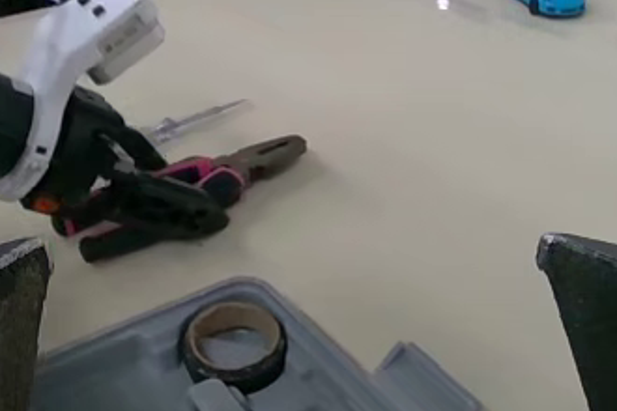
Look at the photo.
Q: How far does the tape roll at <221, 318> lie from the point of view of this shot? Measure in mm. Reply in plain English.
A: 304 mm.
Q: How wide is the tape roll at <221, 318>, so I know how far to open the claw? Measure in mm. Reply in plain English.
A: My estimate is 43 mm.
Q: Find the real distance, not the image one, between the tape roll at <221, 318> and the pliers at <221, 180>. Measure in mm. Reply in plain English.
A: It comes to 105 mm.
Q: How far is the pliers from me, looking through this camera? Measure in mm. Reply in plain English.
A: That's 388 mm.
